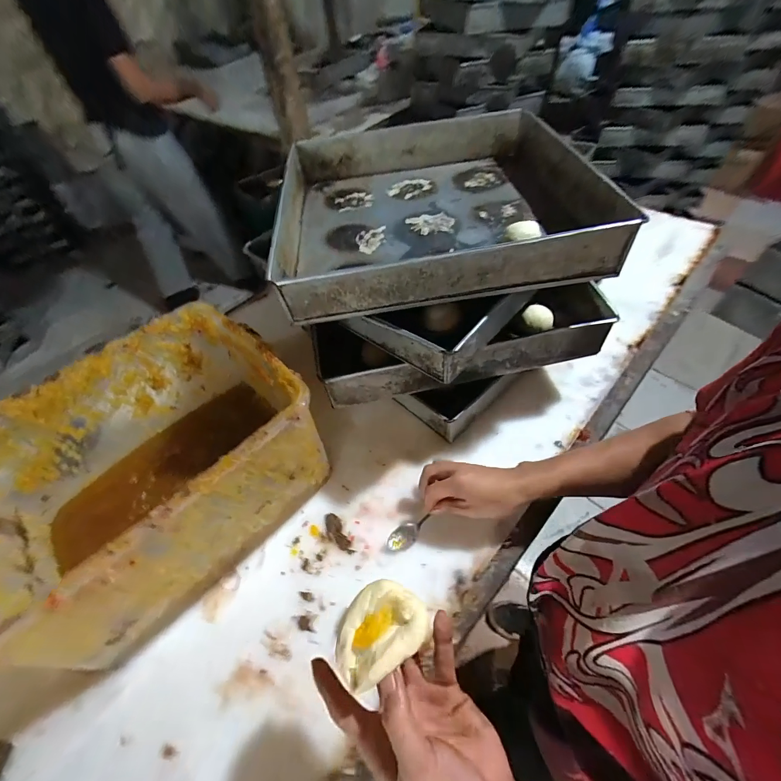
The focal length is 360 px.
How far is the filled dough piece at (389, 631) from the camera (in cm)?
26.8
